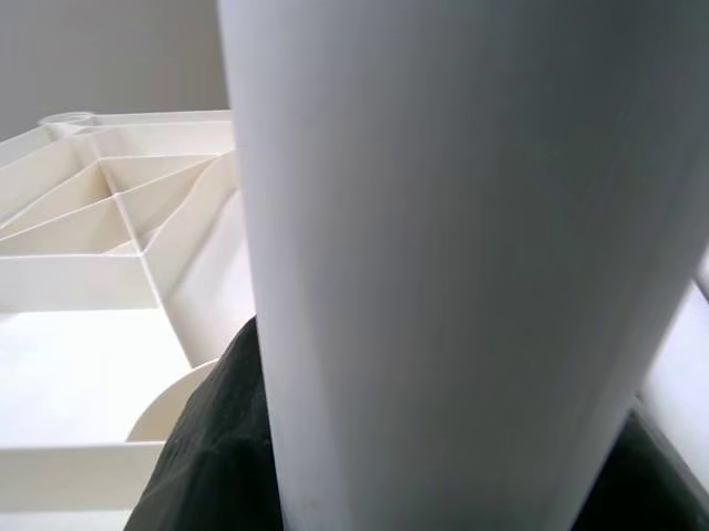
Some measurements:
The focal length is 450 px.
How far from the camera would you say the point at [67, 132] is?
A. 0.36 meters
B. 0.19 meters
A. 0.36 meters
Is the gap between the camera and the point at [461, 107] smaller than 0.022 meters?
A. No
B. Yes
A. No
So how far away from us is the point at [530, 232] in this picture?
A. 0.02 meters
B. 0.10 meters
C. 0.01 meters
D. 0.05 meters
D. 0.05 meters
If I'm looking through this camera, how far away is the point at [491, 153]?
A. 0.02 meters
B. 0.04 meters
B. 0.04 meters
Depth reading at the point at [565, 434]?
A. 0.12 meters
B. 0.06 meters
C. 0.03 meters
D. 0.26 meters
B. 0.06 meters
In this picture, how far from the camera is the point at [297, 483]?
A. 0.06 meters
B. 0.12 meters
A. 0.06 meters
